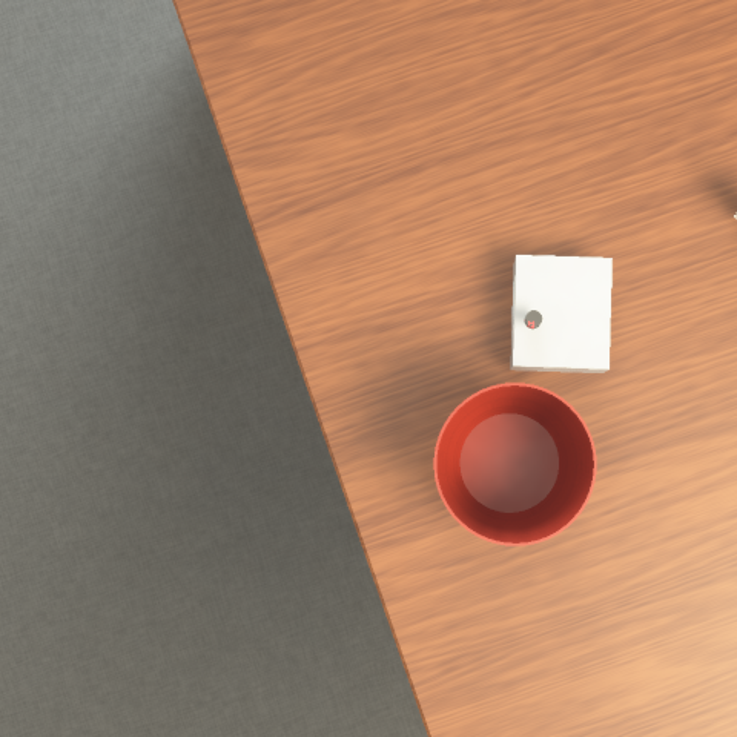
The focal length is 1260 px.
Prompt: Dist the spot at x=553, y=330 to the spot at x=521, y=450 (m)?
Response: 0.077

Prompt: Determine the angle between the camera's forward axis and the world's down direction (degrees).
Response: 6

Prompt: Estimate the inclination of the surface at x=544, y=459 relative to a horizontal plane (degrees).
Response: 0

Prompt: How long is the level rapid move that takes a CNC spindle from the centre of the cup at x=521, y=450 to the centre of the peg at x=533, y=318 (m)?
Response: 0.082

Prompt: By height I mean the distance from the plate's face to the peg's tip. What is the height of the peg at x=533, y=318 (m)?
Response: 0.012

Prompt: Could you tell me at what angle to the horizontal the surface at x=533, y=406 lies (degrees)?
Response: 77

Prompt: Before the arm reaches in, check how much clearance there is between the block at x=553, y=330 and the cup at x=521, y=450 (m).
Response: 0.016

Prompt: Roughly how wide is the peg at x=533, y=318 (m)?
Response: 0.010

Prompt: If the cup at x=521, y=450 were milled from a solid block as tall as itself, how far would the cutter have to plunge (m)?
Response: 0.082

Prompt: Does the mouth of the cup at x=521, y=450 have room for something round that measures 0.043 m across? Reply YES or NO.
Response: YES.

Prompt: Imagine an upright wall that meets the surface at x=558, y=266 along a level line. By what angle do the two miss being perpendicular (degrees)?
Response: 0

